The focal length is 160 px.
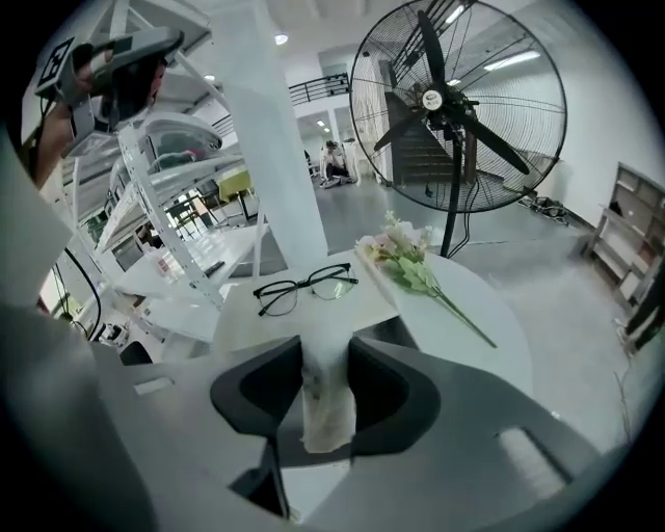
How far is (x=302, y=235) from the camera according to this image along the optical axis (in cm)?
79.1

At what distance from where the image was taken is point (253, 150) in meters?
0.524

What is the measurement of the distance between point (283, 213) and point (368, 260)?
23.15 inches

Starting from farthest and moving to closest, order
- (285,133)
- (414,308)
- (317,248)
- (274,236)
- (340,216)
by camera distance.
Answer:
1. (340,216)
2. (317,248)
3. (274,236)
4. (285,133)
5. (414,308)

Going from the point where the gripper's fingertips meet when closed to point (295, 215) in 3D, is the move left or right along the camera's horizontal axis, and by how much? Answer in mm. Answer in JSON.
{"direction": "left", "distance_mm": 167}

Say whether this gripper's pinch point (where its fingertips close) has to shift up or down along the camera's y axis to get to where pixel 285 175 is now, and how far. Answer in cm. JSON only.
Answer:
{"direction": "up", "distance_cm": 43.0}

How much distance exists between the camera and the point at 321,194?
2.642 meters

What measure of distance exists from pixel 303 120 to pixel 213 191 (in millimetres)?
4110

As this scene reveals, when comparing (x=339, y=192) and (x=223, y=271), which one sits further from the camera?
(x=339, y=192)

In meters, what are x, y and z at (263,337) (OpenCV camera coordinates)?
(-0.085, 0.093, 0.176)

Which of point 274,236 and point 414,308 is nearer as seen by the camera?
point 414,308

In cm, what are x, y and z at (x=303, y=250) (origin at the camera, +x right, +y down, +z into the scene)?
(-15.2, -6.2, 84.0)

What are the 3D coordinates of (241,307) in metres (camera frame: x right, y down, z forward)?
(-0.137, 0.068, 0.215)

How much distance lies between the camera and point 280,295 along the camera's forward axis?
8.82 inches

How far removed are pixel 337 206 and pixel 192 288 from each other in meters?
1.907

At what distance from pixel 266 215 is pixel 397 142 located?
0.667 meters

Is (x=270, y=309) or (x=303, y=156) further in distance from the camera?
(x=303, y=156)

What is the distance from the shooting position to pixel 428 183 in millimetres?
556

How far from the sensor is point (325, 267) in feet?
0.834

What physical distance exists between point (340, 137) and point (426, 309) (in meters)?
5.843

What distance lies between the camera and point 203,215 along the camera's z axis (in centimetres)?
280.2

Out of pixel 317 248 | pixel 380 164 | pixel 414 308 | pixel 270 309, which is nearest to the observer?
pixel 270 309

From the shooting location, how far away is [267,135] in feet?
1.622

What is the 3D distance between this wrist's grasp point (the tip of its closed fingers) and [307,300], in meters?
0.107

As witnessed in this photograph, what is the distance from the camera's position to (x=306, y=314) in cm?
19.4

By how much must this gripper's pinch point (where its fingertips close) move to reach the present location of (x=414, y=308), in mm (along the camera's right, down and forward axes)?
(142, 22, 129)

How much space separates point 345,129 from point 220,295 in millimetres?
5773
